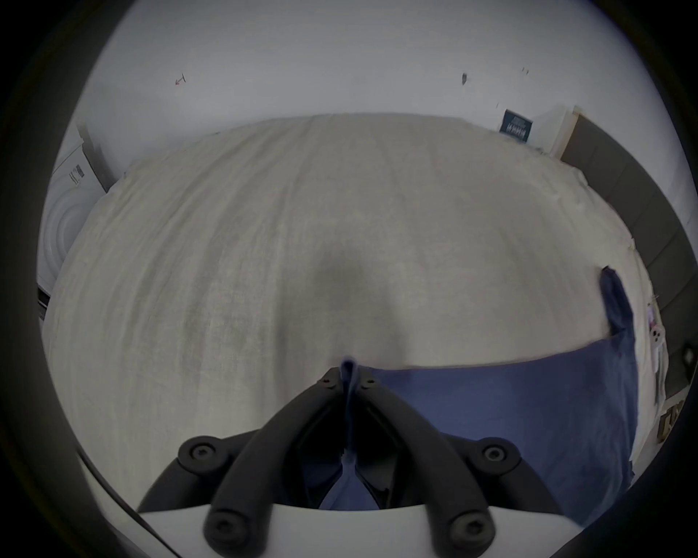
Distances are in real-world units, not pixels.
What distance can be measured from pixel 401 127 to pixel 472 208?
1.079 ft

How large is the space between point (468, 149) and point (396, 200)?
0.316 meters

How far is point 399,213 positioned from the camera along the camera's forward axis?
0.212 metres

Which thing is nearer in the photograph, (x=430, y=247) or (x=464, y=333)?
(x=464, y=333)

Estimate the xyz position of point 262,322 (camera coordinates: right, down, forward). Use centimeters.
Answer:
(-6.6, 3.3, 14.7)

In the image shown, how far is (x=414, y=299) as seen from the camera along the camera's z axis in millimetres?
159

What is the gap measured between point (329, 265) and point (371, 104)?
68.2 centimetres

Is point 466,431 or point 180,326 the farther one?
point 180,326

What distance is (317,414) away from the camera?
6.7cm

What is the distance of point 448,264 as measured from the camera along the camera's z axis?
0.178 m

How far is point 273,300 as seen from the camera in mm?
156

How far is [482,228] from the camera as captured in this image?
207mm

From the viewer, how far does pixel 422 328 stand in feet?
0.483

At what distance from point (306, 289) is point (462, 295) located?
13.3 cm

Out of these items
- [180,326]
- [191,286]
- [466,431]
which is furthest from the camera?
[191,286]

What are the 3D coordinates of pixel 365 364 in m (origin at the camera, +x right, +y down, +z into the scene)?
(0.011, 0.058, 0.134)

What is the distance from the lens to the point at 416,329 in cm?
14.7

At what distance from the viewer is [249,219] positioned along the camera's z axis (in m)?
0.207

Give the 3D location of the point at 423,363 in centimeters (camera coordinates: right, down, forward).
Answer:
(5.3, 6.0, 13.4)

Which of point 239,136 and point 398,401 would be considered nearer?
point 398,401

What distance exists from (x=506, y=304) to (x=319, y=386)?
179 mm

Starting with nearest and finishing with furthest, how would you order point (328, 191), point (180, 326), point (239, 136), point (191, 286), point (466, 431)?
point (466, 431), point (180, 326), point (191, 286), point (328, 191), point (239, 136)
